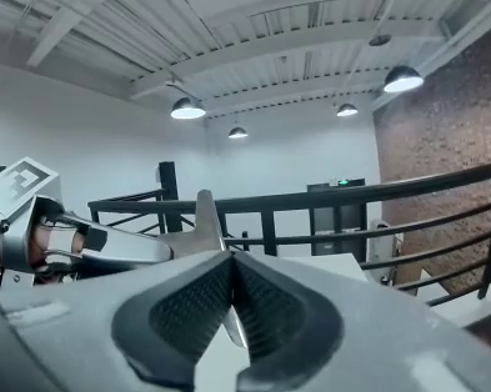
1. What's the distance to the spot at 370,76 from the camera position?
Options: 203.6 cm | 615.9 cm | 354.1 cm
354.1 cm
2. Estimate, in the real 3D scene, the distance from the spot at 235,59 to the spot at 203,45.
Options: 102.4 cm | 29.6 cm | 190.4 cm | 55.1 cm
55.1 cm
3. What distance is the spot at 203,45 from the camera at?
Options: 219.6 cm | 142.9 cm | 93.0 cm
219.6 cm
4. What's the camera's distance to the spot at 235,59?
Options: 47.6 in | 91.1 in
91.1 in
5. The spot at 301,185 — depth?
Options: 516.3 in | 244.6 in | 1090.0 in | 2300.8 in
244.6 in
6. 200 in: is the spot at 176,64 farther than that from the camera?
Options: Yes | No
No
